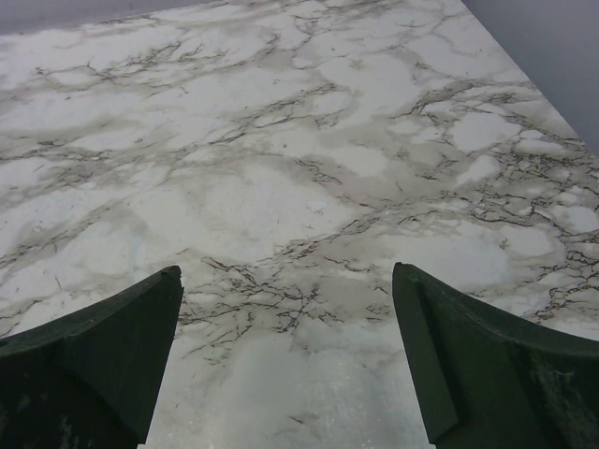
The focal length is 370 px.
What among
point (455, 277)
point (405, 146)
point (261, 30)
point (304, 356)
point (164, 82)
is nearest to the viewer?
point (304, 356)

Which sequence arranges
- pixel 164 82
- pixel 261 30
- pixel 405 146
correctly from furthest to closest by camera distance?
1. pixel 261 30
2. pixel 164 82
3. pixel 405 146

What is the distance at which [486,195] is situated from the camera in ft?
0.850

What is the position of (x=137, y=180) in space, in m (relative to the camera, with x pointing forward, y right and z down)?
(0.283, -0.128, -0.036)

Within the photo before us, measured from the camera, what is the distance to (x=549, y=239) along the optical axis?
23.8cm

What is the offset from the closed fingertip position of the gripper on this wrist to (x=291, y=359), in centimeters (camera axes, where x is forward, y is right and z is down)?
(5.6, 0.0, 5.5)

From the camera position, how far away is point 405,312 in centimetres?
13.4

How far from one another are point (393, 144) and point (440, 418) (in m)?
0.226

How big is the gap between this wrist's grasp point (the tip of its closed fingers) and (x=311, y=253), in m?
0.093

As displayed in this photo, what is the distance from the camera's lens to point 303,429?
0.608ft

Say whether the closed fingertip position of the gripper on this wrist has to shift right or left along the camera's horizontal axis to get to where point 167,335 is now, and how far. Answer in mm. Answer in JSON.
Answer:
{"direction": "left", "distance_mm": 43}

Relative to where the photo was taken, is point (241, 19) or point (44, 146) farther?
point (241, 19)

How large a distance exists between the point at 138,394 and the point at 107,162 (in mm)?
239

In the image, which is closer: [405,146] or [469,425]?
[469,425]

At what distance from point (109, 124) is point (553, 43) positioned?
0.401 m

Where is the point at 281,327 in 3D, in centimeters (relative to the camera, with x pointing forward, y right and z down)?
(21.5, -1.2, 5.9)

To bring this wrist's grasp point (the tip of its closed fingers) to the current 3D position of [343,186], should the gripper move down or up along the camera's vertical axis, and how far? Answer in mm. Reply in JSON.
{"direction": "up", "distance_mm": 49}

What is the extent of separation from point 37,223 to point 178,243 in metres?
0.111

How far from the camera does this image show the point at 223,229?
25.4 centimetres

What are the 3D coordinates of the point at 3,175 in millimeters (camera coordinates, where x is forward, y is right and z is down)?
(293, -242, -42)

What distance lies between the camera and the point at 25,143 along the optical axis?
0.313 meters

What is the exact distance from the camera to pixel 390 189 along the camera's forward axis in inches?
10.49

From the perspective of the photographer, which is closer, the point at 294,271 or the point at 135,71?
the point at 294,271

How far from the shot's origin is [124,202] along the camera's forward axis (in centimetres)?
27.1

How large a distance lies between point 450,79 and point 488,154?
95mm

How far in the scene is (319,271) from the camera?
0.766ft

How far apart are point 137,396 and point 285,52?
0.344m
